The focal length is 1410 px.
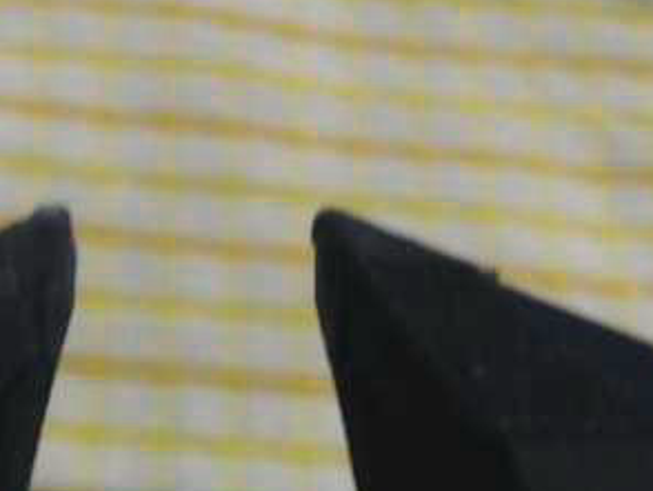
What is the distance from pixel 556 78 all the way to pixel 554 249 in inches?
1.54

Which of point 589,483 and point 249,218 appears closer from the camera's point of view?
point 589,483

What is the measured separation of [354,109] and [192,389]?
0.234ft

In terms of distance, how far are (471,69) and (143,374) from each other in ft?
0.326

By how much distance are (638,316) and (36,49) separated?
0.453ft

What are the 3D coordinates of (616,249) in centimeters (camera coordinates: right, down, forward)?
(6.1, 0.1, 30.6)

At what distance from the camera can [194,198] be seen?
0.290m

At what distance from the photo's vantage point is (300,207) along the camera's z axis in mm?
295

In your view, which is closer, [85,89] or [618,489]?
[618,489]

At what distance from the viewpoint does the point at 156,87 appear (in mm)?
297

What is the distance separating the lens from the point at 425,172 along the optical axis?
0.304 metres

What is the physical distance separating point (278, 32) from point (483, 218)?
60 mm

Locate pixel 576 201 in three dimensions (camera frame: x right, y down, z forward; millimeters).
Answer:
(53, -10, 306)

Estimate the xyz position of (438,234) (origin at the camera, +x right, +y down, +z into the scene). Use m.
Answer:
(0.023, -0.002, 0.299)

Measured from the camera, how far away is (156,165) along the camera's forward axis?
0.291 m

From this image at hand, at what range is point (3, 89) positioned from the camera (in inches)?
11.40

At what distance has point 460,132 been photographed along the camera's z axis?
30.8cm

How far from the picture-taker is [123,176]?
28.9 cm

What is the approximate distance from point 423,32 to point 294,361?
0.081 metres

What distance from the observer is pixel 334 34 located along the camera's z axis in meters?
0.310

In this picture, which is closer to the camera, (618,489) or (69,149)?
(618,489)
